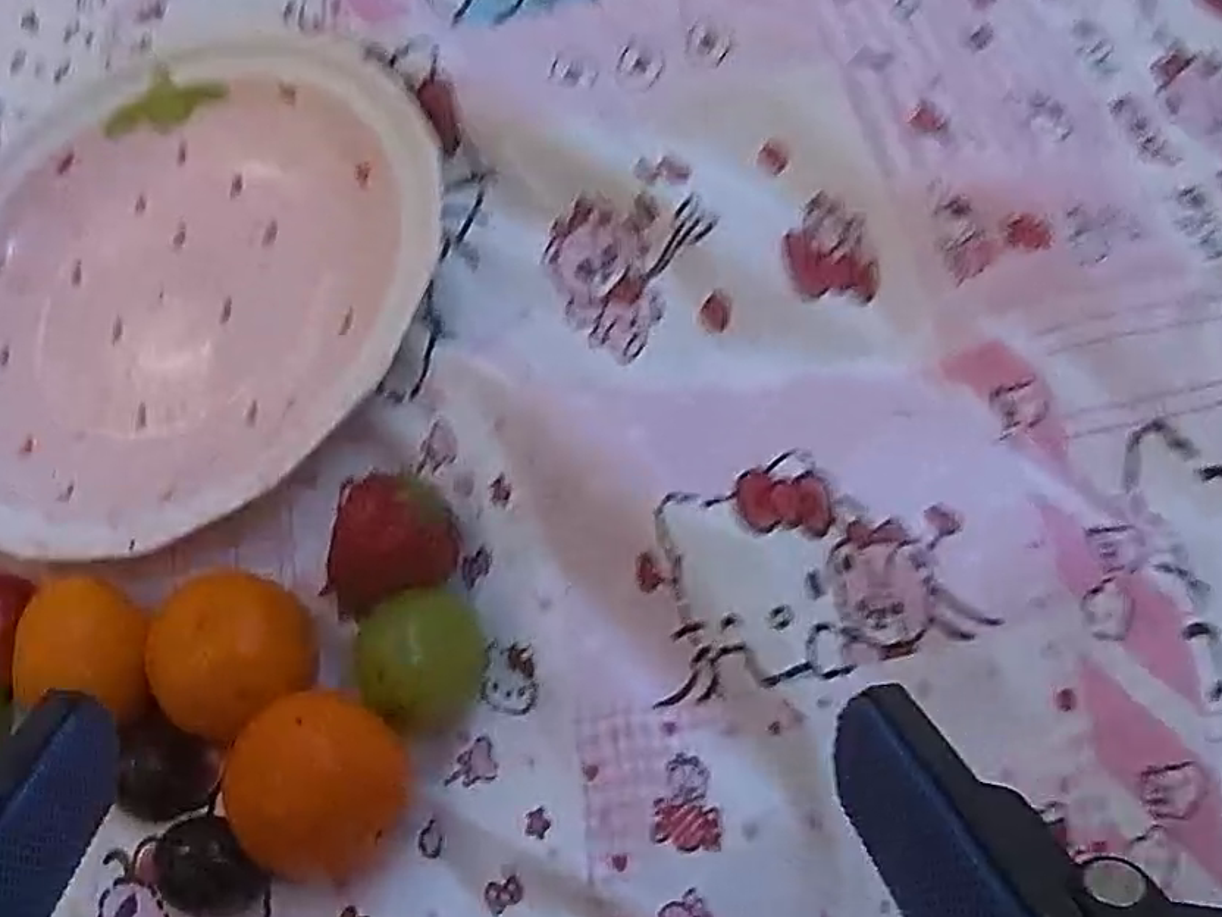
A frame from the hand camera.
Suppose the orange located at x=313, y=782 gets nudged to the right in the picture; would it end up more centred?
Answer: Yes.
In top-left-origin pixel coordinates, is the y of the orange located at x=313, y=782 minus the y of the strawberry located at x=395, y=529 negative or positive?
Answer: Positive.
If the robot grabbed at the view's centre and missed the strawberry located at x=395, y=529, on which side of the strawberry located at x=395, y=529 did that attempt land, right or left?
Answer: Right.
